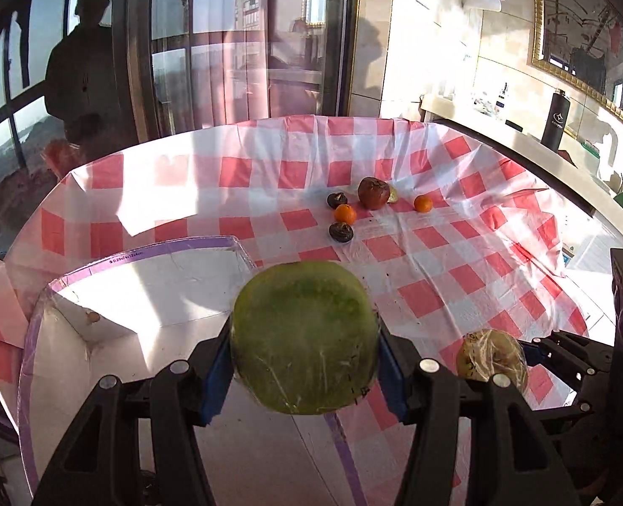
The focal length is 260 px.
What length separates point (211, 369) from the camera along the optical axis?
0.076 m

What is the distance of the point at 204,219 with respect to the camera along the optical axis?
42.0 centimetres

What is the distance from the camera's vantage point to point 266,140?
1.367 ft

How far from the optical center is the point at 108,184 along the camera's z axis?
0.312 meters

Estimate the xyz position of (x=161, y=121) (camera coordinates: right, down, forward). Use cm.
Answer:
(-27.9, -24.7, 38.1)

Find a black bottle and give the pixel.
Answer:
[556,121]

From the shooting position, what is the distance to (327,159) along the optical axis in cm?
49.4

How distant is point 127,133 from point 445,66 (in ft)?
3.175

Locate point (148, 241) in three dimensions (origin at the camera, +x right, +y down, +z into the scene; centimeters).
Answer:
(-26.3, -1.8, 36.2)

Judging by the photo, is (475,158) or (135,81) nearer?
(135,81)

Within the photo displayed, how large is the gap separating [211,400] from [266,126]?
1.398 ft

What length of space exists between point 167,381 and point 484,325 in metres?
0.401

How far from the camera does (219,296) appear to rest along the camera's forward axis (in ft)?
0.954

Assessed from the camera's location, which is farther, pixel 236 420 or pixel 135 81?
pixel 135 81

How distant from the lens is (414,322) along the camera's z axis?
1.054ft

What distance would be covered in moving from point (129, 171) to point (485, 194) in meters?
0.710

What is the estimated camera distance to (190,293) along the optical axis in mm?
273

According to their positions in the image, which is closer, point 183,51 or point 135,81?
point 135,81
